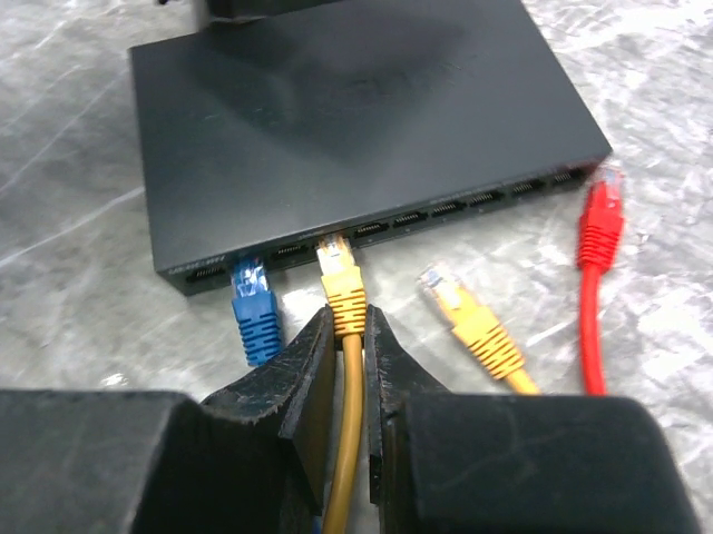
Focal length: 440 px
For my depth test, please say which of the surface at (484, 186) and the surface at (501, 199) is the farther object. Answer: The surface at (501, 199), I'd say.
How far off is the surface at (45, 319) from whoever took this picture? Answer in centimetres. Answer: 15.6 cm or so.
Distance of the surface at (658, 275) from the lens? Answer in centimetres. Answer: Estimated at 16.0 cm.
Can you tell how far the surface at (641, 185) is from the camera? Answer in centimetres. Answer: It's roughly 17.4 cm from the lens.
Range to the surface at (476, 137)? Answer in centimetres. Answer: About 15.3 cm from the camera.
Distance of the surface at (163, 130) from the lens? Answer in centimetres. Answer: Approximately 15.6 cm.
